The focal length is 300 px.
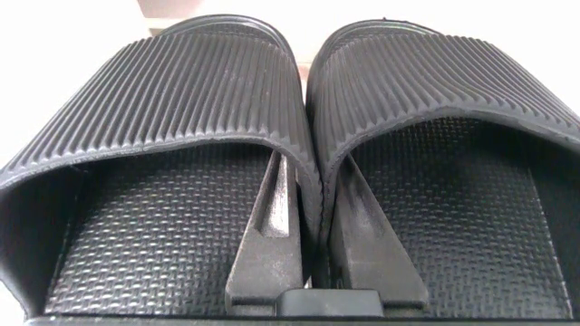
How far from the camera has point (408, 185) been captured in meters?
0.13

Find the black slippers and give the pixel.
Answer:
(217, 100)
